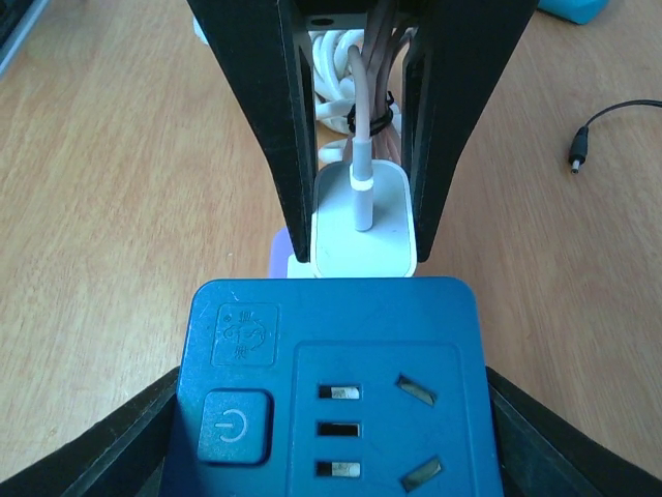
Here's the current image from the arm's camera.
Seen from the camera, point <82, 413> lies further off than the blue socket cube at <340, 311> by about 3.2 in.
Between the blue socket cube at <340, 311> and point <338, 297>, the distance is 0.1 in.
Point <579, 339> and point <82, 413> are 8.2 in apart.
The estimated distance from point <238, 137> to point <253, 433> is 7.7 in.
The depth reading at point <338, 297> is 3.2 in.
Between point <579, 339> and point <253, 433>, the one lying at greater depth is point <579, 339>.
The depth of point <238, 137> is 9.3 in.
